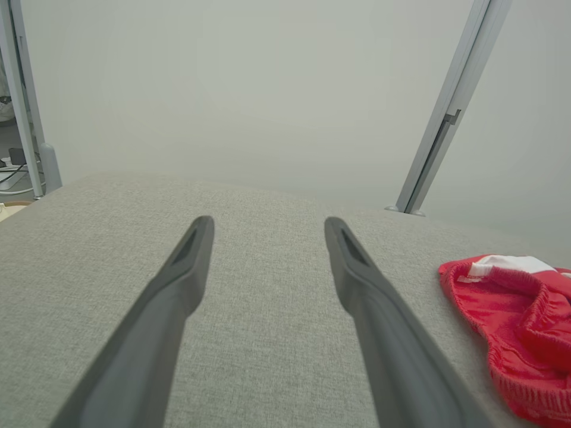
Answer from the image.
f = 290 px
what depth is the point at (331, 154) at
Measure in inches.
28.4 in
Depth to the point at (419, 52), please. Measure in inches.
23.5 in
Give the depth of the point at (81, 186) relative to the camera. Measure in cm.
41.2 cm
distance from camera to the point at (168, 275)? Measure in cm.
7.6 cm
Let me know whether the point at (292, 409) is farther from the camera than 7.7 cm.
Yes
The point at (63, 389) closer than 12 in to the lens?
Yes
